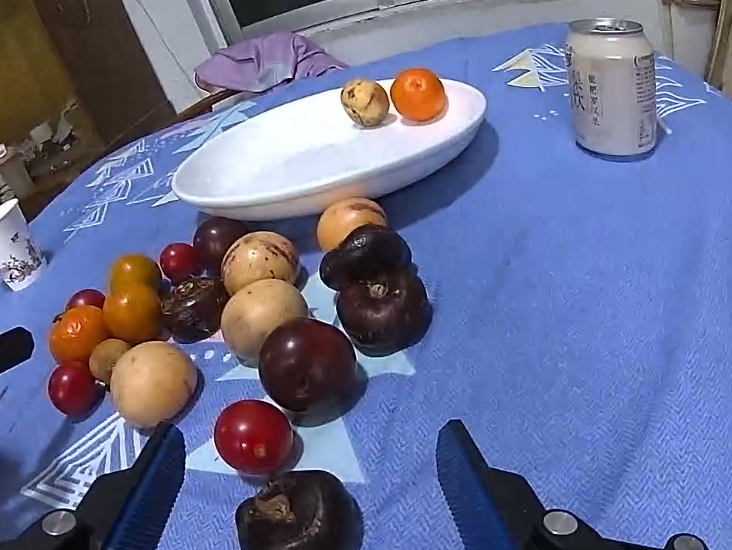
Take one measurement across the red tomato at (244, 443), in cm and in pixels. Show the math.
True size ~ 3.0 cm
Edge pixels: (221, 458), (288, 418)
Size in the image = sqrt((288 - 221)**2 + (458 - 418)**2) = 78 px
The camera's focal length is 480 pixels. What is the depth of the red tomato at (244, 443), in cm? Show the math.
Depth = focal length * true size / size in the image = 480 * 3.0 / 78 = 18.5 cm
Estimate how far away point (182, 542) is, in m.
0.170
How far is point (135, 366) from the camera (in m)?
0.218
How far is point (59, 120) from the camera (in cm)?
150.7
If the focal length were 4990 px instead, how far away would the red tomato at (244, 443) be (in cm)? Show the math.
Depth = focal length * true size / size in the image = 4990 * 3.0 / 78 = 191.9 cm
